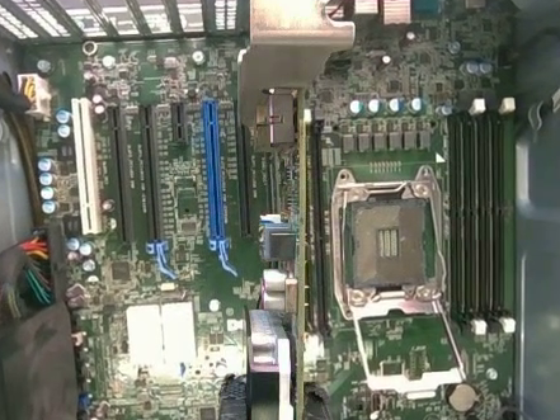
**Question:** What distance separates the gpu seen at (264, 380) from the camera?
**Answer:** about 5 in

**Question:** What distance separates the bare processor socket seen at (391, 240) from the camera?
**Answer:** about 14 in

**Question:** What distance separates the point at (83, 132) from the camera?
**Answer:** about 12 in

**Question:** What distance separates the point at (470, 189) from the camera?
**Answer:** about 14 in

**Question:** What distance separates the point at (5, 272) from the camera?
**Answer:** about 10 in

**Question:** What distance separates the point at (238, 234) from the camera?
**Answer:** about 13 in

